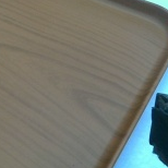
The surface at (132,88) lies at roughly 7.7 inches from the camera.
The surface at (127,110) sits 7.3 inches from the camera.
The surface at (119,120) appears at a camera distance of 7.1 inches.
Straight-line distance, the surface at (127,110) to the surface at (119,120): 0.4 inches.
The estimated distance from the surface at (135,20) to the surface at (106,136) is 4.9 inches.
The Euclidean distance from the surface at (132,88) to the surface at (3,32) measures 5.1 inches.
From where the picture was taken, the surface at (106,136) is about 6.8 inches away.
